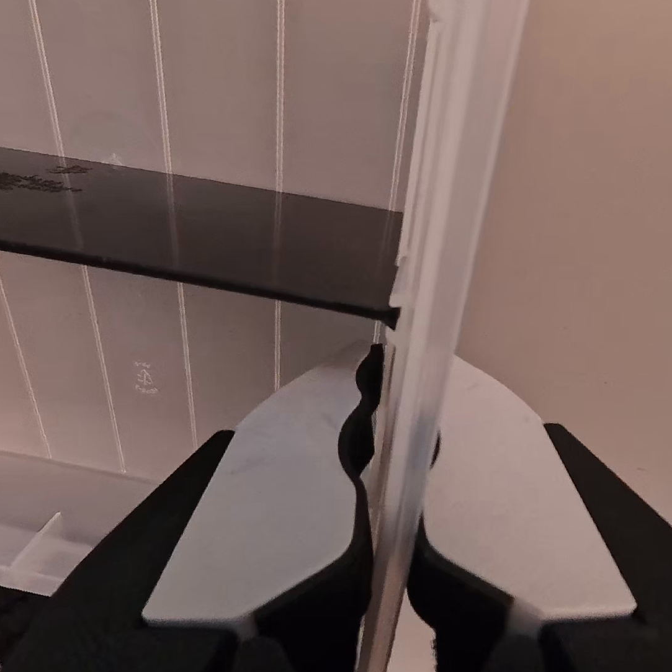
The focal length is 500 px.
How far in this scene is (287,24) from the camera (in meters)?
0.14

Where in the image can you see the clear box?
(450, 103)

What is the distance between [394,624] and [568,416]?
0.349 ft

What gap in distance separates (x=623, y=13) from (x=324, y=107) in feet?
0.26

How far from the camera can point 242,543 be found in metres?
0.07

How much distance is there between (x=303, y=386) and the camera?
10.9 cm

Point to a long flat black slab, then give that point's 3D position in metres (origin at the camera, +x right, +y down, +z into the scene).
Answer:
[122,219], at (-0.049, -0.026, 0.128)

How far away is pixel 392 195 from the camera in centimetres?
15.1

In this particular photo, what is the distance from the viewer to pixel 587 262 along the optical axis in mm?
145

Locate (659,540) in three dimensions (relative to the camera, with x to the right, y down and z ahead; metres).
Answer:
(0.048, 0.030, 0.066)

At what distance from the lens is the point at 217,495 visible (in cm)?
8.3

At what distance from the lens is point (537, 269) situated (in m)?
0.15

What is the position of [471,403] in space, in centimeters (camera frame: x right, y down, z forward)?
(2.9, 1.4, 9.9)

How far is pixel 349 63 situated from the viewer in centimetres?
14.1

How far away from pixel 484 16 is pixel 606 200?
4.18 inches
